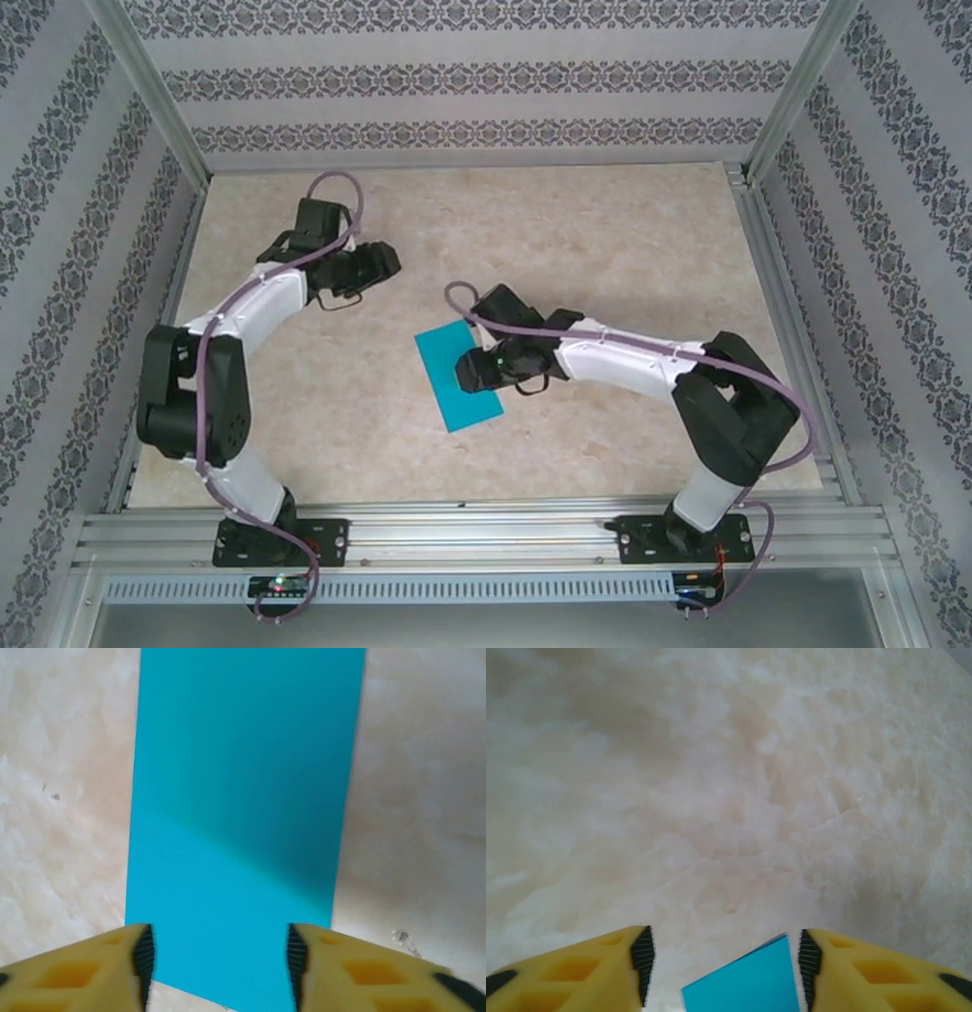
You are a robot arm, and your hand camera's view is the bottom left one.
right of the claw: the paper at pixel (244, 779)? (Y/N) Y
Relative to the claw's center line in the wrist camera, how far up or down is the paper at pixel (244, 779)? up by 25 millimetres
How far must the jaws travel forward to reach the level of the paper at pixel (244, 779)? 65 millimetres
